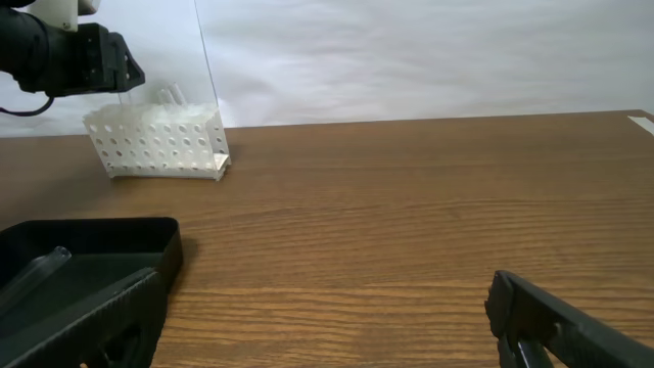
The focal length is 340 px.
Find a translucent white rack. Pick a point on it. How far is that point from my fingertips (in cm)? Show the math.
Where the fingertips would meet: pixel (326, 290), depth ≈ 9.9 cm
Translucent white rack: pixel (155, 139), depth ≈ 45.0 cm
Forward = object depth − fingertip depth = 45.0 − 9.9 = 35.1 cm
Right of the fingertips ≈ -22.9 cm
Down from the fingertips ≈ -9.5 cm
Distance = √(forward² + right² + down²) = √(35.1² + (-22.9)² + (-9.5)²) = 43.0 cm
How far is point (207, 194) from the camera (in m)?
0.446
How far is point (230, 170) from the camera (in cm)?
49.8
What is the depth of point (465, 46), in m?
0.554
